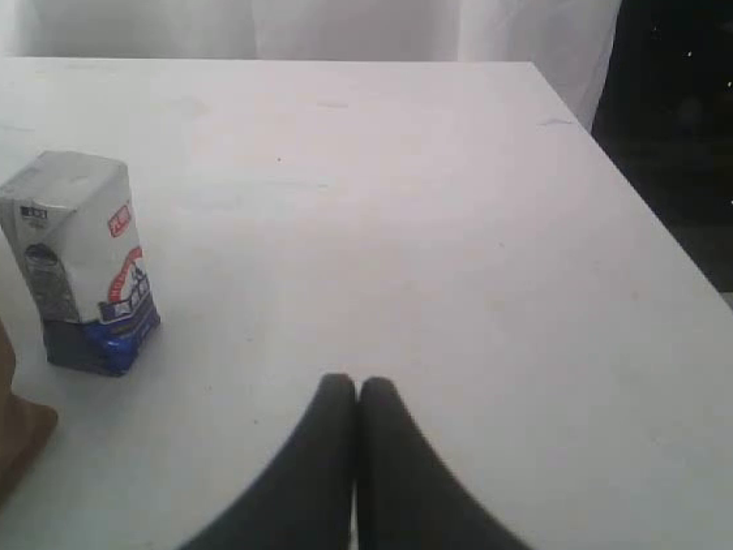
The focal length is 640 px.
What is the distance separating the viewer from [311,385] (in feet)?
1.104

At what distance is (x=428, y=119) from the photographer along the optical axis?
1.974 ft

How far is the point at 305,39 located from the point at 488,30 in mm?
229

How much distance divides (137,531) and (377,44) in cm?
66.5

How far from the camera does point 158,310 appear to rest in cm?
37.9

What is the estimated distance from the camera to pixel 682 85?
1.756 meters

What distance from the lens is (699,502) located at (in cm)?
28.8

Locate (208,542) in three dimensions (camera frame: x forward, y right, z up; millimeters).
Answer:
(66, -16, -27)

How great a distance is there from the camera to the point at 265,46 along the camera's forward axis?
0.779m

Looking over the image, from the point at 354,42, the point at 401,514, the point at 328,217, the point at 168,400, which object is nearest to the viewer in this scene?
the point at 401,514

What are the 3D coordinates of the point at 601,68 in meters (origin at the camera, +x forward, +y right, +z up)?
(0.864, 0.315, 0.278)

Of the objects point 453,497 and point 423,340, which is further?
point 423,340

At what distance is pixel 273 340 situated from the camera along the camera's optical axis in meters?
0.362

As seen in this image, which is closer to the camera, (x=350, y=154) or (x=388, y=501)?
(x=388, y=501)

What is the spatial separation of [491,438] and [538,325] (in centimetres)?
9.1

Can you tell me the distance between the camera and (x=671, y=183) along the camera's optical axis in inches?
73.86

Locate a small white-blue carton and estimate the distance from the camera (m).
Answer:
(81, 261), 0.293 m

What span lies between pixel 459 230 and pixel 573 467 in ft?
0.646
